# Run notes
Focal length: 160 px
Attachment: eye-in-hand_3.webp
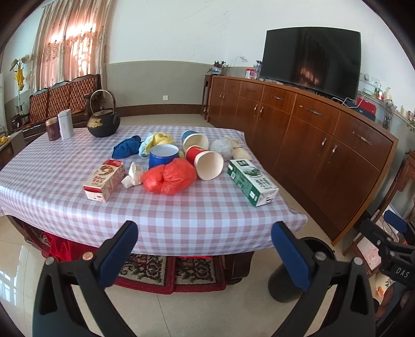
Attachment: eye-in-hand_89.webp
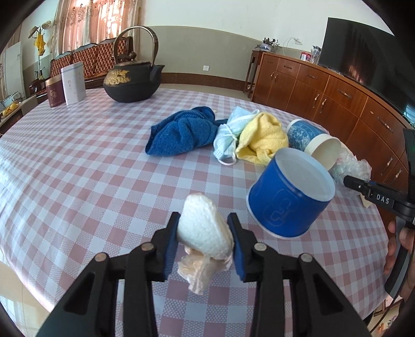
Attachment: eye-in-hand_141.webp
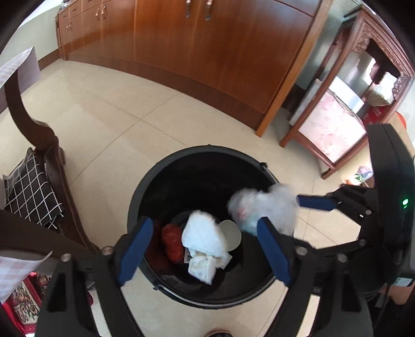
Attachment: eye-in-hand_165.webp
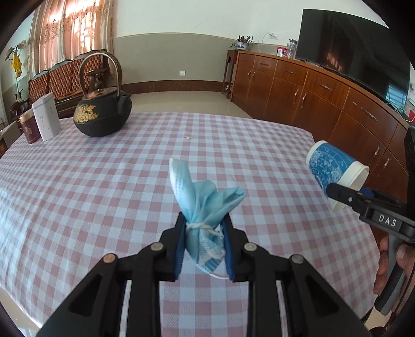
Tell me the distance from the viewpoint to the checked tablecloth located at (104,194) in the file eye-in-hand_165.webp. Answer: That's 19.3 cm.
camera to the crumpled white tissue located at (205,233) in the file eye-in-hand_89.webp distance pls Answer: Roughly 9.0 cm.
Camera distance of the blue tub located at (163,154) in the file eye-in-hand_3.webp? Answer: Depth: 34.7 cm.
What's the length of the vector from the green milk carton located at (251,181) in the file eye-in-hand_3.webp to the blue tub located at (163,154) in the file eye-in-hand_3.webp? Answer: Approximately 20.0 cm.
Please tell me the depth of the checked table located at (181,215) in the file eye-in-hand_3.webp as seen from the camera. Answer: Looks like 27.3 cm.
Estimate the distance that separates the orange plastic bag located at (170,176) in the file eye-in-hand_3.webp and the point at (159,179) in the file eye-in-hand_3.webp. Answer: About 2.3 cm apart.
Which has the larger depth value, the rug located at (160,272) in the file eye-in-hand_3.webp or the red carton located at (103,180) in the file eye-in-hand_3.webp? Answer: The rug sits farther back.
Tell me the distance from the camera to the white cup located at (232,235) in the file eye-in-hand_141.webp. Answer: It's 35.9 cm away.
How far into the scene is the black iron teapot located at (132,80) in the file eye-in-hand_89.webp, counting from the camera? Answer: The black iron teapot located at (132,80) in the file eye-in-hand_89.webp sits about 26.4 cm away.
